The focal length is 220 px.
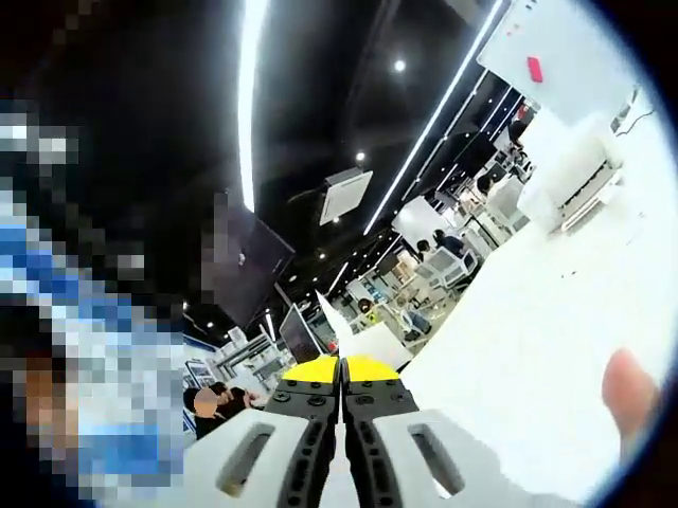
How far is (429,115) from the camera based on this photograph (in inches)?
130.29

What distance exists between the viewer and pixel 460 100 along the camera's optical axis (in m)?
3.464

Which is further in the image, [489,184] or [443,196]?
[443,196]

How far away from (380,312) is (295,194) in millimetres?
2064

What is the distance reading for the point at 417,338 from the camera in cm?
286.8

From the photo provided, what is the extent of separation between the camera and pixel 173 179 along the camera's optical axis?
1642 mm

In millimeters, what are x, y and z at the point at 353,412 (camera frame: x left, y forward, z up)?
(-4, 62, -52)

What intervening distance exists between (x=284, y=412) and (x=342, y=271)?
4964mm

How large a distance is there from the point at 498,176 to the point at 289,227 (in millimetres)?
3350

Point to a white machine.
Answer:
(577, 175)

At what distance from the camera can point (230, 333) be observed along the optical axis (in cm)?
433.9

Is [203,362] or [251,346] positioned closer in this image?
[203,362]

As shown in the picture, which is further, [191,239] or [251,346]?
[251,346]

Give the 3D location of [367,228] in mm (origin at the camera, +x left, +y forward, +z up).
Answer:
(-656, 5434, 722)

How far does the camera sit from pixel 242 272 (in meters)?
0.840

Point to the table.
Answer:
[551, 318]

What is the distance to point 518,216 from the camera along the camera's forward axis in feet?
5.735

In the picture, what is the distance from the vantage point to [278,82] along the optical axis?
160.2 centimetres

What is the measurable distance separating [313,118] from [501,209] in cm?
234.7
